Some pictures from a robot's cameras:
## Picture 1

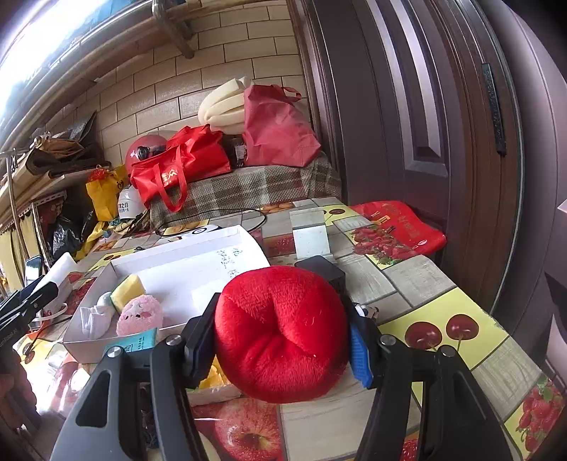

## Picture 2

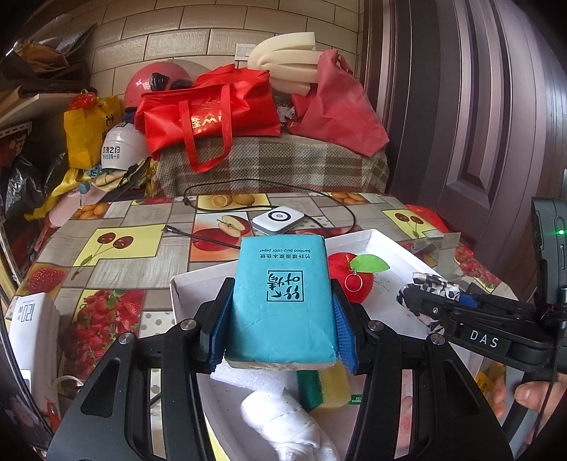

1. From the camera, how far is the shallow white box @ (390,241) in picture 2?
298 mm
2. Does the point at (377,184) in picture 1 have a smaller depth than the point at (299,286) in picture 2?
Nope
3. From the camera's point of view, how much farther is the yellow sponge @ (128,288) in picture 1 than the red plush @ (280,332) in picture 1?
167 mm
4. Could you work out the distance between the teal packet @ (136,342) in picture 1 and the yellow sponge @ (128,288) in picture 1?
138 mm
